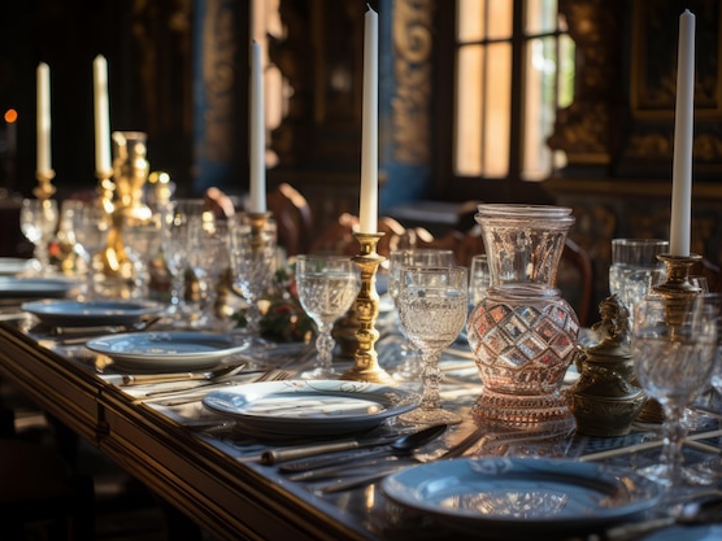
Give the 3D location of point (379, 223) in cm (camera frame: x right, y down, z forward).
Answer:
(6, -14, 360)

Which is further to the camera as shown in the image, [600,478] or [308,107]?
[308,107]

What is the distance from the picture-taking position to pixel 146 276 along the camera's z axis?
2983 millimetres

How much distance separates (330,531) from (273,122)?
6.28 metres

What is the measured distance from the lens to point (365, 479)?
52.3 inches

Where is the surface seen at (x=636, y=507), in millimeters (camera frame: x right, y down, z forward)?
(267, 230, 1145)

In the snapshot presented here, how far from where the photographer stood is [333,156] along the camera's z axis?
611cm

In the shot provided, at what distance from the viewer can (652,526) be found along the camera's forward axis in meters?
1.15

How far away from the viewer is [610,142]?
13.4 ft

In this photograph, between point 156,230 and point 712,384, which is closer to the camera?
point 712,384

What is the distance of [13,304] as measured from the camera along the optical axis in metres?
2.94

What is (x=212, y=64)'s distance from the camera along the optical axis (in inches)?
302

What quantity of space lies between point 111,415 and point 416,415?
1.62 ft

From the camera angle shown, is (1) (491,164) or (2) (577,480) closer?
(2) (577,480)

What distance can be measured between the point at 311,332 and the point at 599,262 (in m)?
2.02

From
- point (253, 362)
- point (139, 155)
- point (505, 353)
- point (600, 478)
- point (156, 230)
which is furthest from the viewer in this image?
point (139, 155)

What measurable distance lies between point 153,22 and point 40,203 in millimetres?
4986

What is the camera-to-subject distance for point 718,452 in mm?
1482

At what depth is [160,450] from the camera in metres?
1.62

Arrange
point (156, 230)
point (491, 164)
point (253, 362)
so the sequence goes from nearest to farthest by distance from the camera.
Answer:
point (253, 362) → point (156, 230) → point (491, 164)

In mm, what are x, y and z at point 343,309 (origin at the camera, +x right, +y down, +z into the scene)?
(-29, 64, 1950)

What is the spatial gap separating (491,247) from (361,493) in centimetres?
53

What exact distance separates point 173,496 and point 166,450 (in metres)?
0.06
